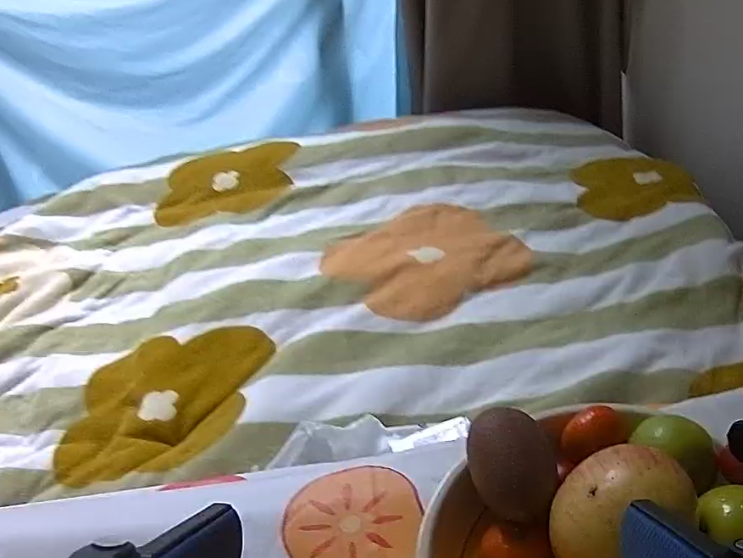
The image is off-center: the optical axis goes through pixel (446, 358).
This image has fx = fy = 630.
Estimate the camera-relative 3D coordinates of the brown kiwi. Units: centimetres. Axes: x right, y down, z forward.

(4.1, 4.5, 30.3)

